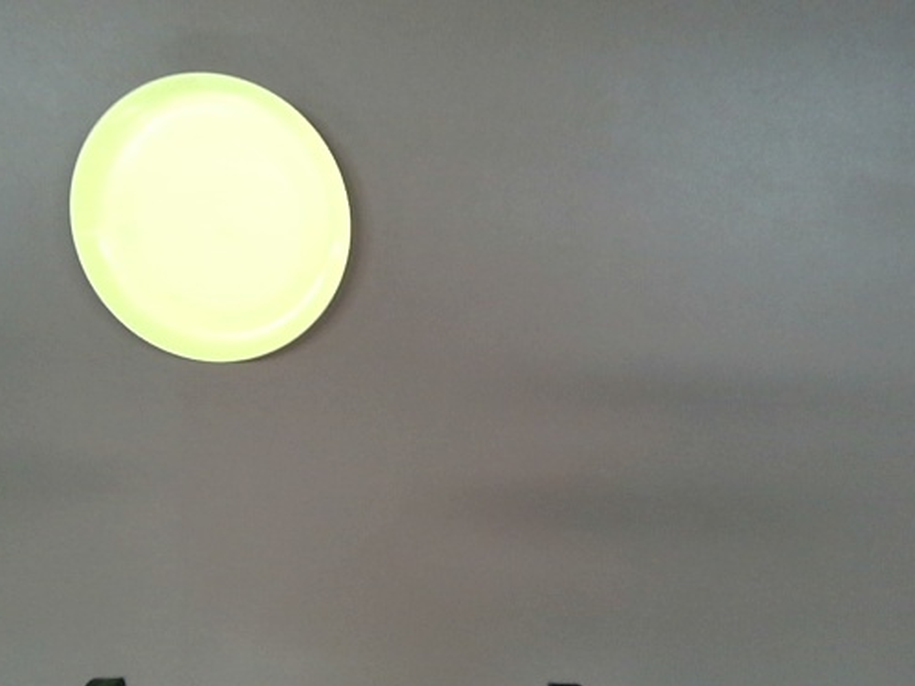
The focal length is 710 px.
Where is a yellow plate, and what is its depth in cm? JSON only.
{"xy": [209, 206], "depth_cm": 48.2}
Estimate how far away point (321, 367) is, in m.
0.525
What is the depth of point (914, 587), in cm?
60.3
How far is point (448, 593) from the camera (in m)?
0.588
